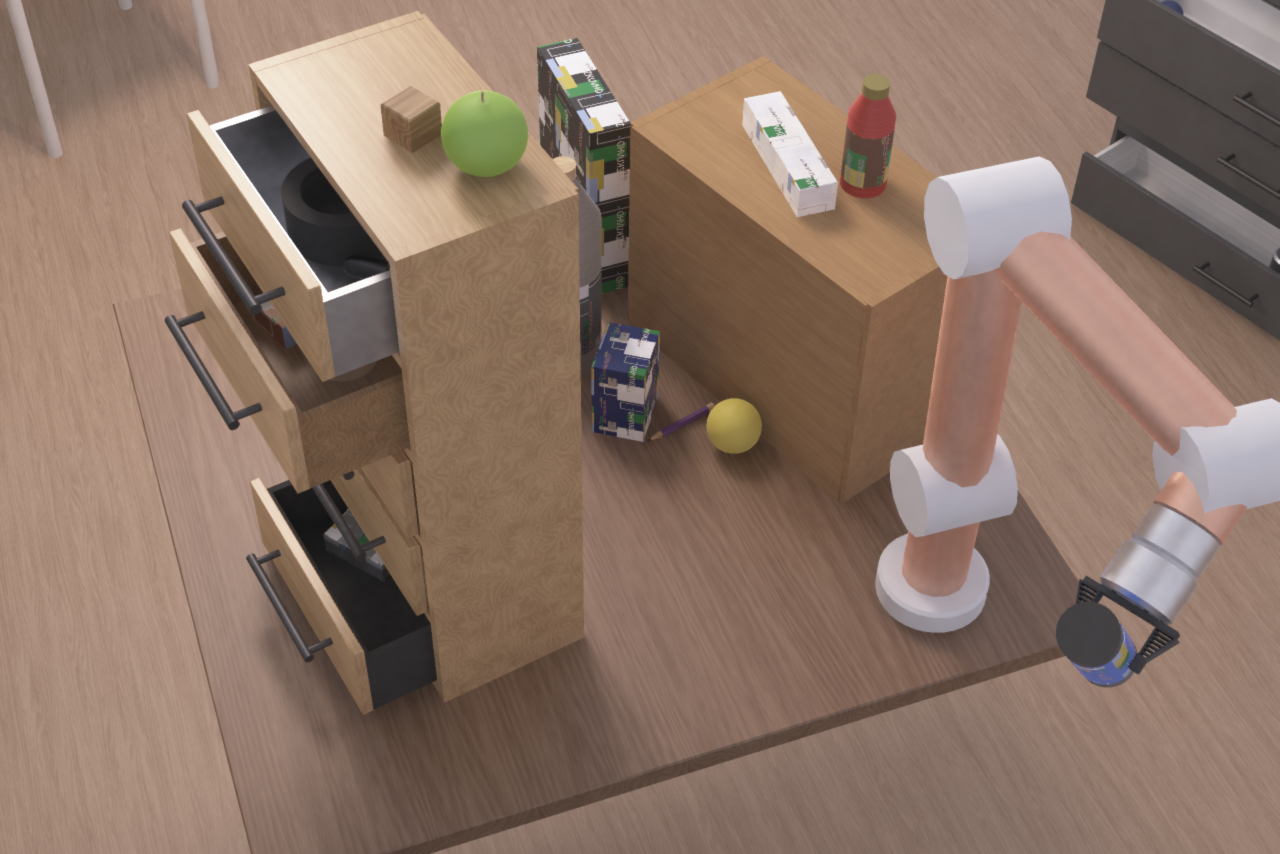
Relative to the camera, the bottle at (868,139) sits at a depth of 2.01 metres.
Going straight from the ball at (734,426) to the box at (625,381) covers 0.14 metres.
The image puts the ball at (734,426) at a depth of 2.19 metres.
